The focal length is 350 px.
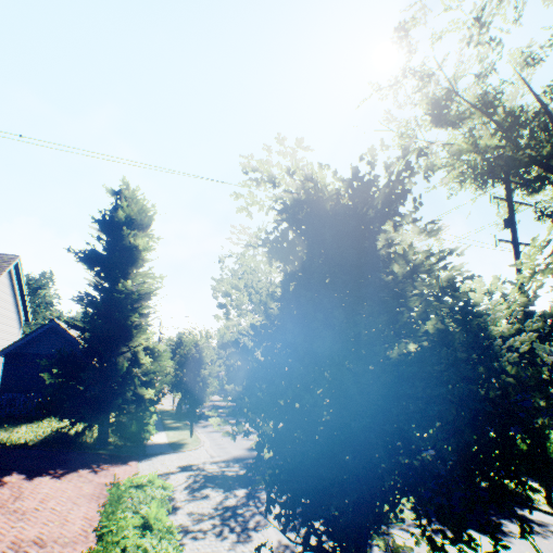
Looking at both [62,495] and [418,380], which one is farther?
[62,495]

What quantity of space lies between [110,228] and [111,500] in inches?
630

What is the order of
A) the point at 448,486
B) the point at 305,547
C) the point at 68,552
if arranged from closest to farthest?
1. the point at 305,547
2. the point at 448,486
3. the point at 68,552

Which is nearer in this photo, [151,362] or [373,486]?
[373,486]

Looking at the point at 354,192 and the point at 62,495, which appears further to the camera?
the point at 62,495

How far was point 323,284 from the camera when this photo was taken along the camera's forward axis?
4264 mm

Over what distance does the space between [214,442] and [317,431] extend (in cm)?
1810

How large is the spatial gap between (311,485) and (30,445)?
1715 cm

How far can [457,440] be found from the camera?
3.47 meters

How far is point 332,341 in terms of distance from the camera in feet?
13.1

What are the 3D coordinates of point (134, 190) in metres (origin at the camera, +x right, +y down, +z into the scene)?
(-8.16, -4.83, 19.72)

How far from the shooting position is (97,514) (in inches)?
355

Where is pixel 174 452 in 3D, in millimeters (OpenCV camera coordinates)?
(-5170, 8905, 16594)

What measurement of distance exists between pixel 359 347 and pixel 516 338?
1.68 metres

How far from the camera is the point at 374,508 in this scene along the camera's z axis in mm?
3749

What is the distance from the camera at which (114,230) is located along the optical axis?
18.7m

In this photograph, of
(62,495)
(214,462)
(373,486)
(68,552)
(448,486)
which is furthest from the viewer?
(214,462)

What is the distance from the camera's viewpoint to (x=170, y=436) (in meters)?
20.6

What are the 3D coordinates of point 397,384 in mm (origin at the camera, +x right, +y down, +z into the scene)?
(1178, 1071, 3442)

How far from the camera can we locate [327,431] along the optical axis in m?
3.95

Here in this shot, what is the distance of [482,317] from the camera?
3.27 m

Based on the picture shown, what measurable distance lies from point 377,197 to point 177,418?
28819mm

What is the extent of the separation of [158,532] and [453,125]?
2028 cm
